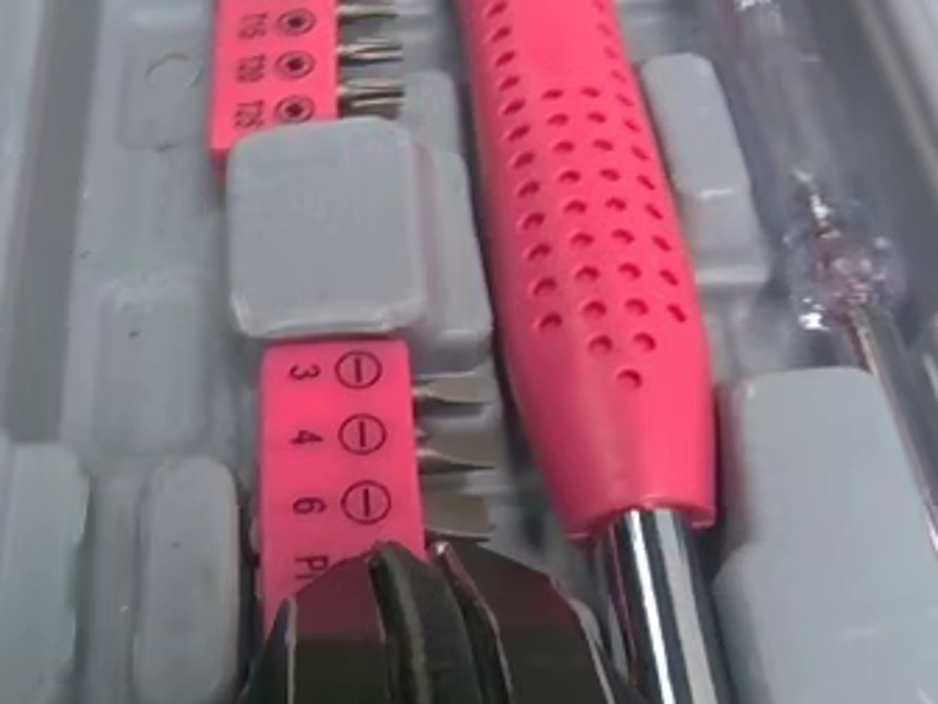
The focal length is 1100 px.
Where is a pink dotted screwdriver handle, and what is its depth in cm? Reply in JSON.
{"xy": [601, 322], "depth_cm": 11.6}
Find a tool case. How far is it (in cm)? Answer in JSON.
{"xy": [60, 643], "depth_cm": 10.8}
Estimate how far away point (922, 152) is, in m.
0.13
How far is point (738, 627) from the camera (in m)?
0.10
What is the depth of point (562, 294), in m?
0.12
